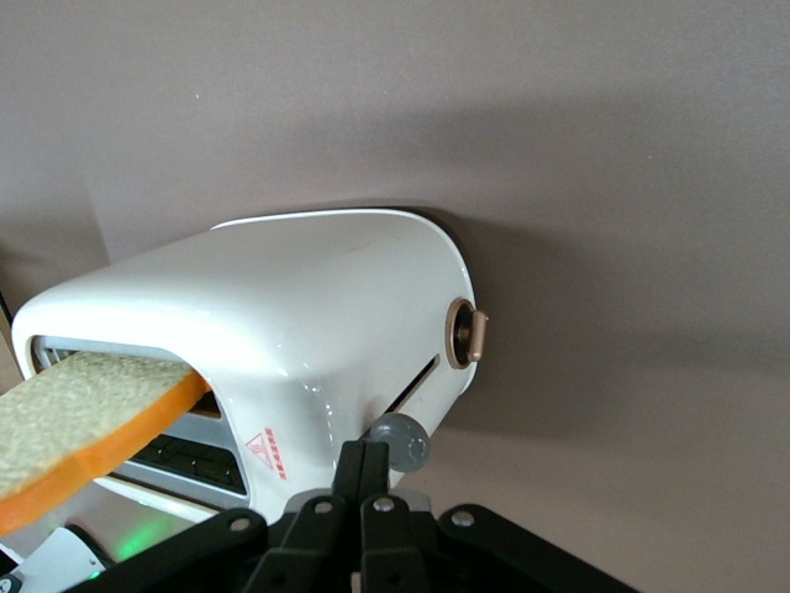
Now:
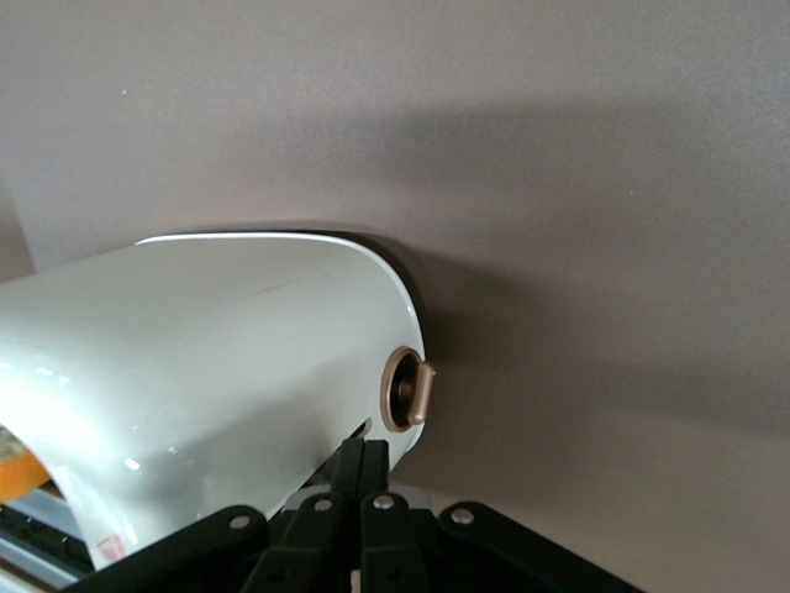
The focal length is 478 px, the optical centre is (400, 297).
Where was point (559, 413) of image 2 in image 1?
[593, 351]
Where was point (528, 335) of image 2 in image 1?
[565, 285]
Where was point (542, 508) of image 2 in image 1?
[580, 438]
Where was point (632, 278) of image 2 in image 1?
[653, 229]
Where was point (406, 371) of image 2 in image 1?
[463, 318]
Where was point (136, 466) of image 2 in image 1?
[285, 373]
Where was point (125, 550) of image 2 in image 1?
[275, 440]
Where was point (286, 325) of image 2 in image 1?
[373, 276]
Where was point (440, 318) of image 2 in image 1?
[486, 275]
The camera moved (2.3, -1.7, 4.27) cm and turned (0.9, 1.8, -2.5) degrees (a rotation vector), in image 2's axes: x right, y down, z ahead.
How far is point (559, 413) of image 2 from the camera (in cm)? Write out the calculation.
In image 1: (593, 351)
Lens distortion: small
Without the rotation = (593, 351) rotated by (-0.9, -1.8, 2.5) degrees = (573, 366)
Disparity in y = 366 - 413 = -47 px
Pixels from centre = 366 - 297 = 69 px
Depth = (focal length * move down - pixels from centre * move ahead) / disparity = (478 * (-1.7) - 69 * 4.27) / (-47) = (-812.6 - 294.63) / (-47) = -1107.23 / (-47) = 23.6 cm
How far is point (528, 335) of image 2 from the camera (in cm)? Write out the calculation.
In image 1: (565, 285)
Lens distortion: small
Without the rotation = (565, 285) rotated by (-0.9, -1.8, 2.5) degrees = (549, 299)
Disparity in y = 299 - 335 = -36 px
Pixels from centre = 299 - 297 = 2 px
Depth = (focal length * move down - pixels from centre * move ahead) / disparity = (478 * (-1.7) - 2 * 4.27) / (-36) = (-812.6 - 8.54) / (-36) = -821.14 / (-36) = 22.8 cm
